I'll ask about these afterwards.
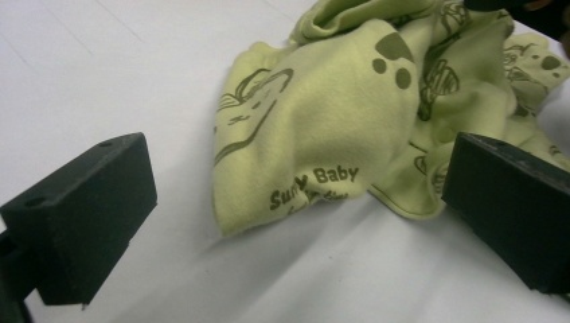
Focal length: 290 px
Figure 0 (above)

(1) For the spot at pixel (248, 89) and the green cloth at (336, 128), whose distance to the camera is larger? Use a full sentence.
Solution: Comparing how far the spot at pixel (248, 89) and the green cloth at (336, 128) are from the camera, the farther is the spot at pixel (248, 89).
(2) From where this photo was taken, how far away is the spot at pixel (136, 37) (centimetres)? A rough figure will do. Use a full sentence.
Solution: The spot at pixel (136, 37) lies at roughly 19 cm from the camera.
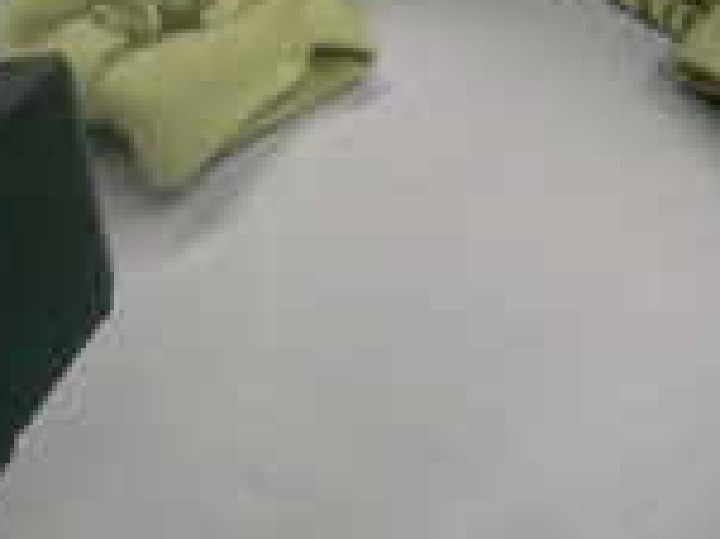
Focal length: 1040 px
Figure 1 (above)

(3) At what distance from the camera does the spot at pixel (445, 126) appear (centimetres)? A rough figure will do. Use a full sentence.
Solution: The image puts the spot at pixel (445, 126) at a depth of 21 cm.
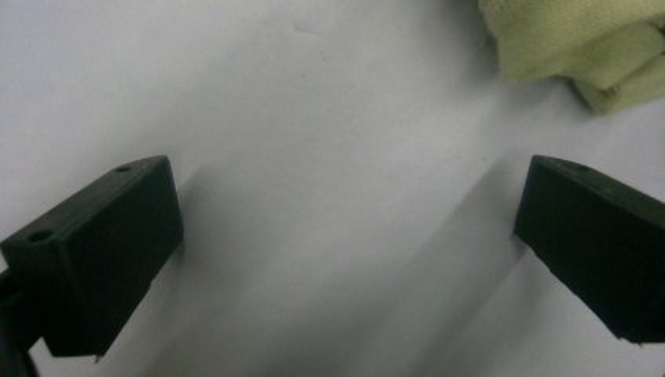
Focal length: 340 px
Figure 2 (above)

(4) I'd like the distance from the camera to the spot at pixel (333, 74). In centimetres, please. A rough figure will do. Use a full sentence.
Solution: From the lens, the spot at pixel (333, 74) is about 10 cm away.
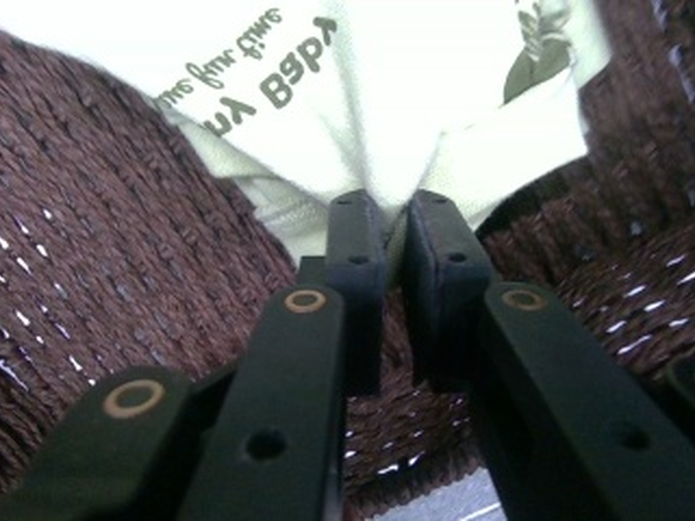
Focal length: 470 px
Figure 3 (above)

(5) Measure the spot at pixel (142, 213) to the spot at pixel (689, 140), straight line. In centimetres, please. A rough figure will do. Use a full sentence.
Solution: The distance of the spot at pixel (142, 213) from the spot at pixel (689, 140) is about 19 cm.
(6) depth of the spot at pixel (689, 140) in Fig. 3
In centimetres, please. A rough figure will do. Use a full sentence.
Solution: The distance from the camera to the spot at pixel (689, 140) in Fig. 3 is 15 cm.
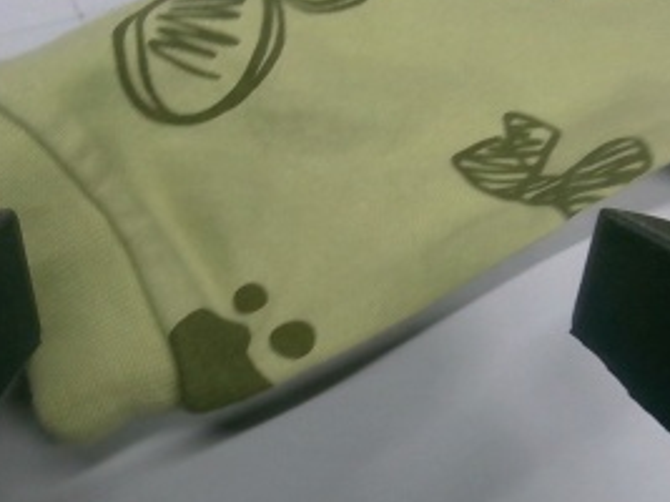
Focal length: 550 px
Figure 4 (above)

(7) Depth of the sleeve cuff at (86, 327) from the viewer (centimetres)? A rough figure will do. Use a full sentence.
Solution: In camera coordinates, the sleeve cuff at (86, 327) has a depth of 9 cm.
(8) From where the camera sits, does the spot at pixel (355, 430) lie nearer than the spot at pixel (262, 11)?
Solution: Yes.
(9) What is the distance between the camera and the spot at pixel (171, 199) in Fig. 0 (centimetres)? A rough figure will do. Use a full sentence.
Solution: The camera sees the spot at pixel (171, 199) in Fig. 0 at a depth of 13 cm.
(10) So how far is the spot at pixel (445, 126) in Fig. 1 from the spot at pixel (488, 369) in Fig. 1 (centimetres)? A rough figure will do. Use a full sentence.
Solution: The Euclidean distance from the spot at pixel (445, 126) in Fig. 1 to the spot at pixel (488, 369) in Fig. 1 measures 6 cm.
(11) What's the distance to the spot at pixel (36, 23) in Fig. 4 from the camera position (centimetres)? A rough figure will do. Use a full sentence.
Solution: Along the camera's viewing axis, the spot at pixel (36, 23) in Fig. 4 is 11 cm out.
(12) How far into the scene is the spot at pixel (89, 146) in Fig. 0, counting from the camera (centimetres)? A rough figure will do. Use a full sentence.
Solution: The spot at pixel (89, 146) in Fig. 0 is at a depth of 13 cm.
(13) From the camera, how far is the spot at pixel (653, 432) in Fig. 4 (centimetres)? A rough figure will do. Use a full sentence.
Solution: The spot at pixel (653, 432) in Fig. 4 is at a depth of 12 cm.
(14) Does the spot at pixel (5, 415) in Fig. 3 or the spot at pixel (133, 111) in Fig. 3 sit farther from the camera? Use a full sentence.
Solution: When the spot at pixel (5, 415) in Fig. 3 and the spot at pixel (133, 111) in Fig. 3 are compared by camera distance, the farther is the spot at pixel (5, 415) in Fig. 3.
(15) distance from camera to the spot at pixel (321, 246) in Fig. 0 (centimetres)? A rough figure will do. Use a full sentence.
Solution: From the look of it, the spot at pixel (321, 246) in Fig. 0 is 13 cm from the camera.
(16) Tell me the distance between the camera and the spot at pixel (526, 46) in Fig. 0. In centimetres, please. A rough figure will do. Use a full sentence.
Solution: The range from the camera to the spot at pixel (526, 46) in Fig. 0 is 27 cm.
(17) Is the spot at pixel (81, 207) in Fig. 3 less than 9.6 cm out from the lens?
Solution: No.
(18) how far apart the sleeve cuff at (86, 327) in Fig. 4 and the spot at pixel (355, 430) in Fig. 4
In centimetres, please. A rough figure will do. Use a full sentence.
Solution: Measured in 3D, the distance from the sleeve cuff at (86, 327) in Fig. 4 to the spot at pixel (355, 430) in Fig. 4 is 5 cm.
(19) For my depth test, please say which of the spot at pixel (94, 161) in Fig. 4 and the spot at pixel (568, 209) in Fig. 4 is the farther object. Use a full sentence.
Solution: Out of the spot at pixel (94, 161) in Fig. 4 and the spot at pixel (568, 209) in Fig. 4, the one further from the camera is the spot at pixel (568, 209) in Fig. 4.
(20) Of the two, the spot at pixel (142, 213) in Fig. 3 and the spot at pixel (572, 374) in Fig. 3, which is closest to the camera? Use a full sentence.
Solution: Measured from the camera, the closer of the spot at pixel (142, 213) in Fig. 3 and the spot at pixel (572, 374) in Fig. 3 is the spot at pixel (572, 374) in Fig. 3.
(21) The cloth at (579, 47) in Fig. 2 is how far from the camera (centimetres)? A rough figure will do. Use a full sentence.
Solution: Relative to the camera, the cloth at (579, 47) in Fig. 2 sits at a depth of 8 cm.
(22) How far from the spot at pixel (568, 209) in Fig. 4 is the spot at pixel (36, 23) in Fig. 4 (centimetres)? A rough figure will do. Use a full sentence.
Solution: Going straight from the spot at pixel (36, 23) in Fig. 4 to the spot at pixel (568, 209) in Fig. 4 covers 13 cm.
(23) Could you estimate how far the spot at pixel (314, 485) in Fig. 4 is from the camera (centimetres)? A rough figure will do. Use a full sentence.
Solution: The image puts the spot at pixel (314, 485) in Fig. 4 at a depth of 10 cm.
